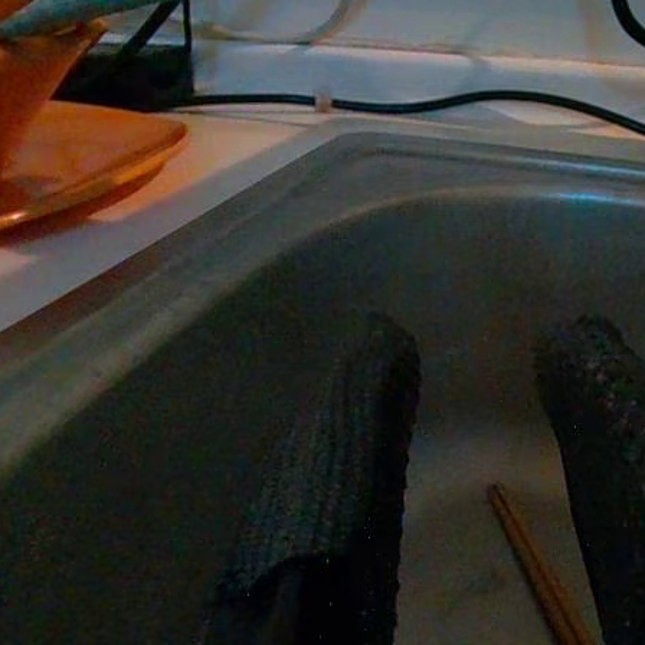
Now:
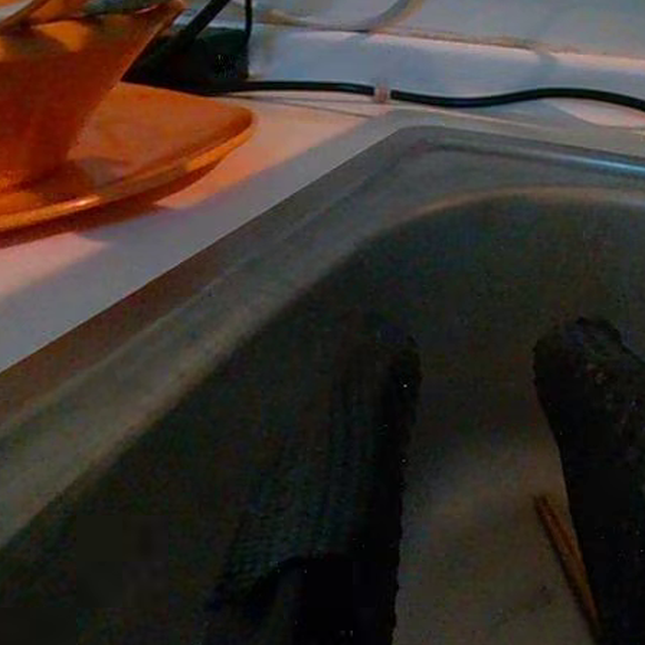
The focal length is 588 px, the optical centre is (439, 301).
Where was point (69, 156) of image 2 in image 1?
[3, 176]
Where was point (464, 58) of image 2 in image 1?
[402, 66]
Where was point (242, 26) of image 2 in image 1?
[182, 42]
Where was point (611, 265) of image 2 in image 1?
[545, 258]
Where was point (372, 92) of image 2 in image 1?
[313, 102]
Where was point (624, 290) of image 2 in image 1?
[559, 281]
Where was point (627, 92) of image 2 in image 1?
[558, 93]
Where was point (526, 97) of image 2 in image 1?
[463, 101]
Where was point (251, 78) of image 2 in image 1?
[196, 93]
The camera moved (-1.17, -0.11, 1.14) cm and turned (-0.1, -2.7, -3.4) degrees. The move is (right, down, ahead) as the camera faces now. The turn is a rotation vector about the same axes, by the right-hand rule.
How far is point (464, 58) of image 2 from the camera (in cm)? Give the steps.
In image 1: (402, 66)
Lens distortion: small
Without the rotation = (402, 66) rotated by (0.1, 2.7, 3.4) degrees = (444, 64)
Disparity in x = 444 - 464 = -20 px
Pixels from centre = 444 - 439 = 5 px
Depth = (focal length * move right - pixels from centre * move ahead) / disparity = (588 * (-1.17) - 5 * 1.14) / (-20) = (-687.96 - 5.7) / (-20) = -693.66 / (-20) = 34.7 cm
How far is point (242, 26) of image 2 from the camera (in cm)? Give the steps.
In image 1: (182, 42)
Lens distortion: small
Without the rotation = (182, 42) rotated by (0.1, 2.7, 3.4) degrees = (230, 32)
Disparity in x = 230 - 242 = -12 px
Pixels from centre = 230 - 439 = -209 px
Depth = (focal length * move right - pixels from centre * move ahead) / disparity = (588 * (-1.17) - (-209) * 1.14) / (-12) = (-687.96 - (-238.26)) / (-12) = -449.7 / (-12) = 37.5 cm
